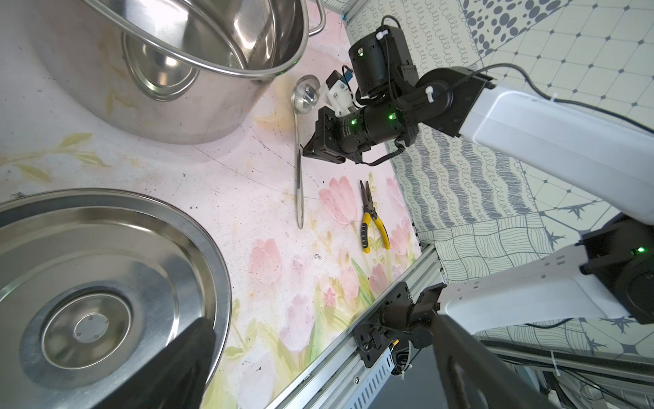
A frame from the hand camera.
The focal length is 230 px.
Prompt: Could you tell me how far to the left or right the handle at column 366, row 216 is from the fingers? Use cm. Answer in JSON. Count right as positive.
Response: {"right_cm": 10.0}

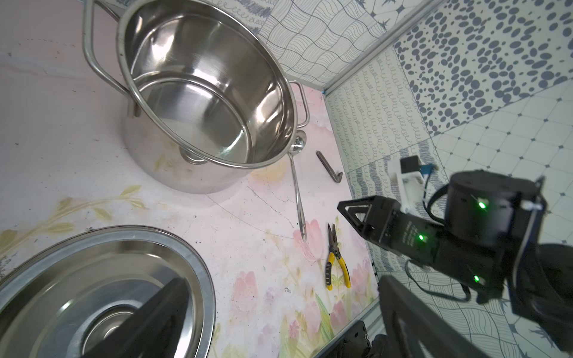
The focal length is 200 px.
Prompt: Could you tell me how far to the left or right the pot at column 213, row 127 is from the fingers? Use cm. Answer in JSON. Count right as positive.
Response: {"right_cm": -15.5}

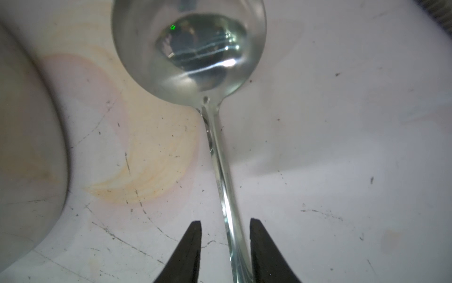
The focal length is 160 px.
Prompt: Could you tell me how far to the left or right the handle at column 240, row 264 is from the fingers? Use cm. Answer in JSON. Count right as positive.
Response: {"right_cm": 1.4}

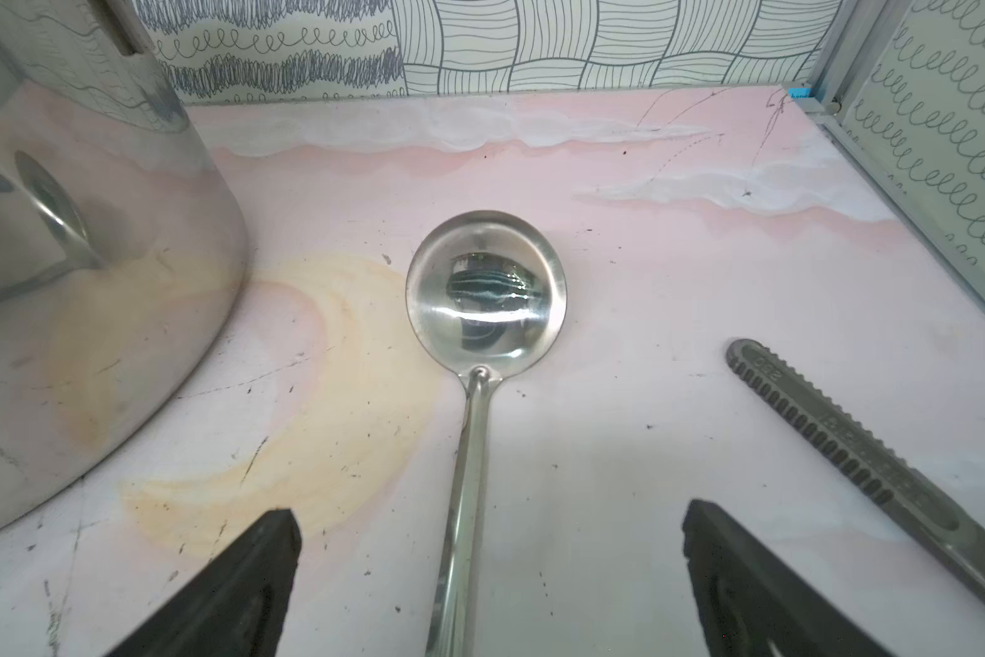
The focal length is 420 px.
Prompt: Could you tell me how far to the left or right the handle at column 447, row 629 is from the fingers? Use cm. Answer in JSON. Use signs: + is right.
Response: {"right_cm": -1.3}

